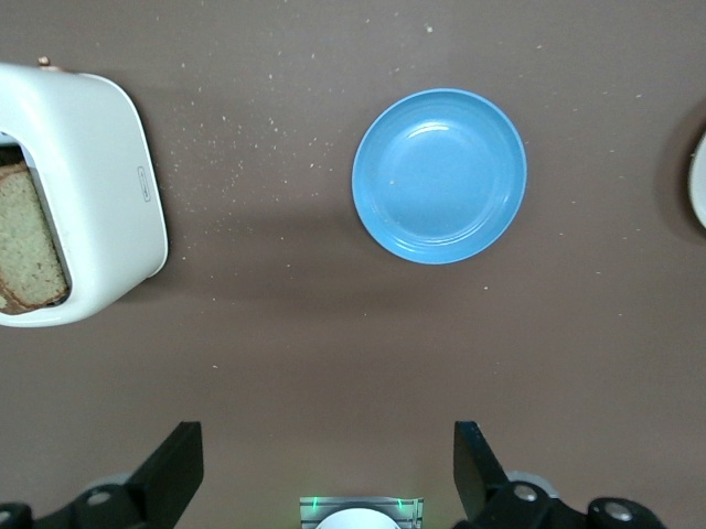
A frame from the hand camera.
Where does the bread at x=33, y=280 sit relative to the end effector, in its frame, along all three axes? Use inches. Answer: 9.7 left, 1.5 up, 6.9 forward
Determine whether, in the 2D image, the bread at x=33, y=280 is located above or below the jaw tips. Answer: above
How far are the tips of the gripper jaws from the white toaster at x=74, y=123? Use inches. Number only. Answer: 13.8
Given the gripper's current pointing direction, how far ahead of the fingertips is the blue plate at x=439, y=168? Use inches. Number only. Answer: 13.7
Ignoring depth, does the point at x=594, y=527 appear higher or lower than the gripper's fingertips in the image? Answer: lower
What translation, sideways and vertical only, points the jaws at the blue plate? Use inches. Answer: 4.2 right, 5.9 up
